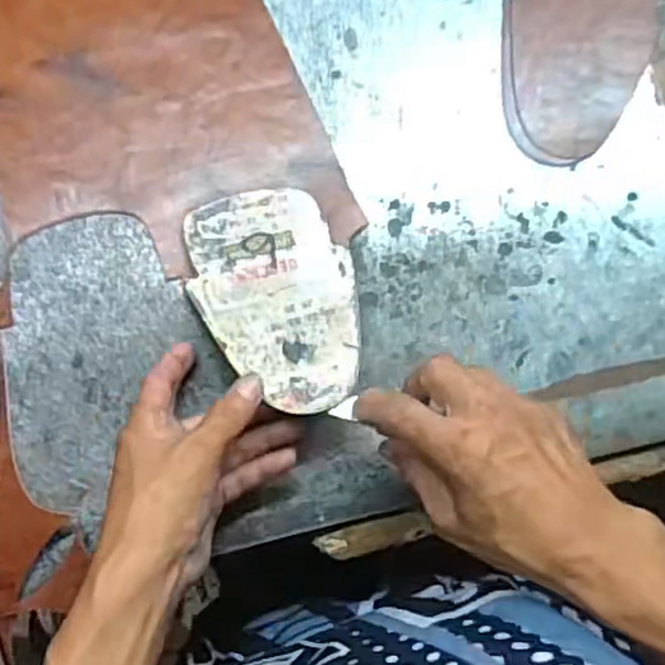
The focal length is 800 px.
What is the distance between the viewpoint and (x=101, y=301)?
0.498 m

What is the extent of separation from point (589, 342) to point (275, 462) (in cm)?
22.3

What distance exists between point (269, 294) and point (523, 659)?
25.8 centimetres

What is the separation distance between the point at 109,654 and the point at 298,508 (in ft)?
0.518

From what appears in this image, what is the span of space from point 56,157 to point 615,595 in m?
0.406

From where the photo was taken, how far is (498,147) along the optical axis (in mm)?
554

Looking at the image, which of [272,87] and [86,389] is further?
[272,87]

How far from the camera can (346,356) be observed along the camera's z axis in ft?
1.534

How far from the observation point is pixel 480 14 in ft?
1.883

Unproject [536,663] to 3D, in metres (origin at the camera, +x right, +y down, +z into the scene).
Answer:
(0.084, 0.136, 0.314)

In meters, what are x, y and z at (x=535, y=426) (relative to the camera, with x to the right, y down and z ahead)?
(0.101, 0.049, 0.395)

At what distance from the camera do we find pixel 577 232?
0.549 m

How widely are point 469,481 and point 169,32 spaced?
0.348m

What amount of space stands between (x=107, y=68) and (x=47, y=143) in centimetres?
6.1

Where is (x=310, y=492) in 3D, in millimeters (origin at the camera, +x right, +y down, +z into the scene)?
(-13, 101, 489)

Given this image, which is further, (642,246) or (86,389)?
(642,246)

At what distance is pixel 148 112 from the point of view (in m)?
0.527

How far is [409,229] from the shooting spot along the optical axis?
53.7 centimetres

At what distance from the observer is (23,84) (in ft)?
1.687

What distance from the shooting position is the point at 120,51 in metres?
0.530

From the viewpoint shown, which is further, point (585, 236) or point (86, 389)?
point (585, 236)
